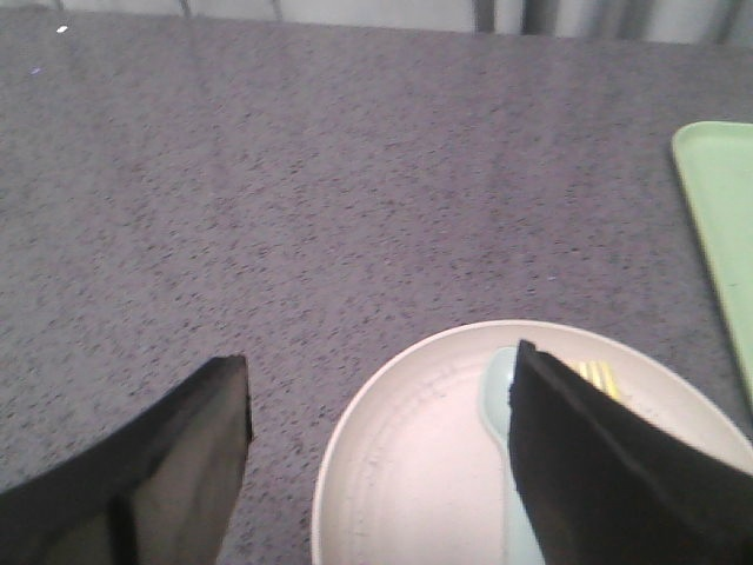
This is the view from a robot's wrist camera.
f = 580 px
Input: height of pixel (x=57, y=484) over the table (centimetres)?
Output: around 21.1 cm
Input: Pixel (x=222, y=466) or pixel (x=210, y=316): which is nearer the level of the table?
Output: pixel (x=210, y=316)
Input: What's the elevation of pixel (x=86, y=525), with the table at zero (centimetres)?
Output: around 21.5 cm
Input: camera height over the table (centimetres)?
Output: around 28.0 cm
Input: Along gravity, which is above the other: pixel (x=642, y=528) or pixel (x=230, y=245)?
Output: pixel (x=642, y=528)
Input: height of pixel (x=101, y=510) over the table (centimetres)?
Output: around 21.4 cm
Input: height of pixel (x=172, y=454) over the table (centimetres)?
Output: around 20.3 cm
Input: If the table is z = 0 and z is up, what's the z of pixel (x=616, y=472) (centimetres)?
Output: around 20.2 cm
